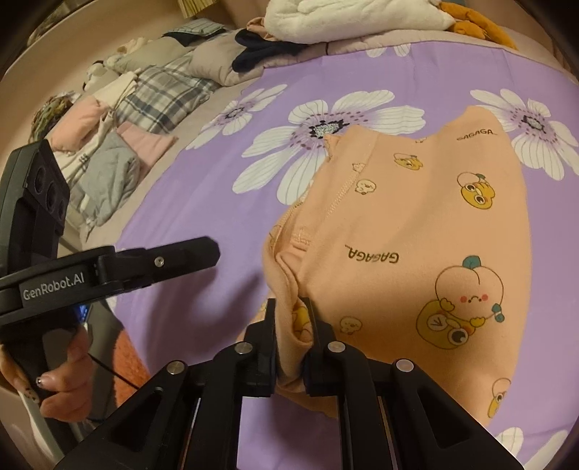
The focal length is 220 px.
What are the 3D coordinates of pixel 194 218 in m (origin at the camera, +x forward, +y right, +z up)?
(0.262, -0.119, 0.038)

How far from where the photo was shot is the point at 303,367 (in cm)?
7.7

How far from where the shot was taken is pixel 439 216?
10.3 centimetres

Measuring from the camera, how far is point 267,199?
8.79 inches

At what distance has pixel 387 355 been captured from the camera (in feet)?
0.315

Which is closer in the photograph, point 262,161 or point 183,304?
point 183,304

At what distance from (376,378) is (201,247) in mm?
107

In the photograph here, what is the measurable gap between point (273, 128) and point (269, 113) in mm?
74

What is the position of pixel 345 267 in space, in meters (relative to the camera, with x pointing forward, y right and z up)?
(0.115, 0.030, -0.010)

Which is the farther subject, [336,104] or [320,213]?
[336,104]

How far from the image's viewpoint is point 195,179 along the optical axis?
31.9 cm

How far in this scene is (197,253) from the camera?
4.58 inches

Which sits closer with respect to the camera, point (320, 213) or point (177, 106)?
point (320, 213)

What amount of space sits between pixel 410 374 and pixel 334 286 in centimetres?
6.0

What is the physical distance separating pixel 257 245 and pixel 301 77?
47.0 centimetres

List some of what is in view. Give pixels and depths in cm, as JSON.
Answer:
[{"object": "peach garment", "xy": [416, 231], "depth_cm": 10.7}]

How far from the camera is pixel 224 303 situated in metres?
0.177

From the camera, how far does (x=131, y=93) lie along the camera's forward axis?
519mm
